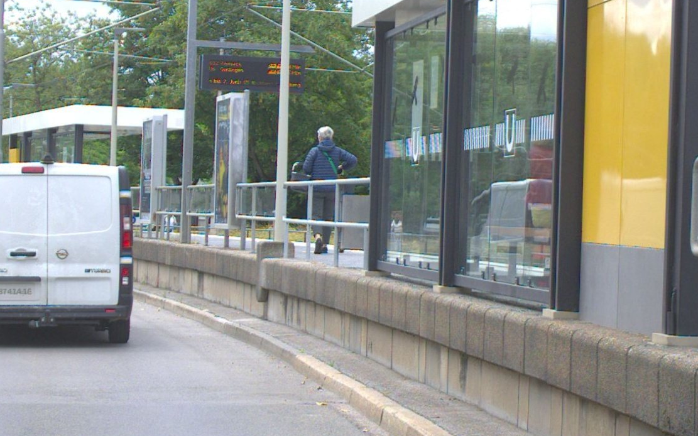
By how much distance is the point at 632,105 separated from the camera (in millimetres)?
11811

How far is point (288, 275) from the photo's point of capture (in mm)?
24904

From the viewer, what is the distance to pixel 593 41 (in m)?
12.7

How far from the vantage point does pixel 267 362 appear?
21141 mm

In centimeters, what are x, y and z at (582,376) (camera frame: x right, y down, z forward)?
(126, 85, 1176)

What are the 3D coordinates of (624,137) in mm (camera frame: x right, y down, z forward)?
(1536, -449, 12111)

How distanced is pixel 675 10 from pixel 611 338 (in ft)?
5.95

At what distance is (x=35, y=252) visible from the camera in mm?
21878

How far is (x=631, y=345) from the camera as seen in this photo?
36.3 feet

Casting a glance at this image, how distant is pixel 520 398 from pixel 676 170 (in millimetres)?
3247

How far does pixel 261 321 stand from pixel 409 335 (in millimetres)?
7958

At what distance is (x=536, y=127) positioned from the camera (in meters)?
14.4

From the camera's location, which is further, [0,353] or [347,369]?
[0,353]

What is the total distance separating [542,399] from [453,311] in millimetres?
2509

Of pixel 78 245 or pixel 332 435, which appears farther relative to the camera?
pixel 78 245

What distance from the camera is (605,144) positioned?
41.3 ft

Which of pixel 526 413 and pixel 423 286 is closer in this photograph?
pixel 526 413

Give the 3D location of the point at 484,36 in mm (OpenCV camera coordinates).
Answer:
(1017, -1351, 16196)

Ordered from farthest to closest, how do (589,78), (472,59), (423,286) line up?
(423,286) → (472,59) → (589,78)

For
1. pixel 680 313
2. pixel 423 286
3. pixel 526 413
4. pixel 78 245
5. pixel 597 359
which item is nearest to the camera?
pixel 680 313

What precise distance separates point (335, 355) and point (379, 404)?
4.19m

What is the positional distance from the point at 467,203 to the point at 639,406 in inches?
231

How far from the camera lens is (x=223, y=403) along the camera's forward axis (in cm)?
1689
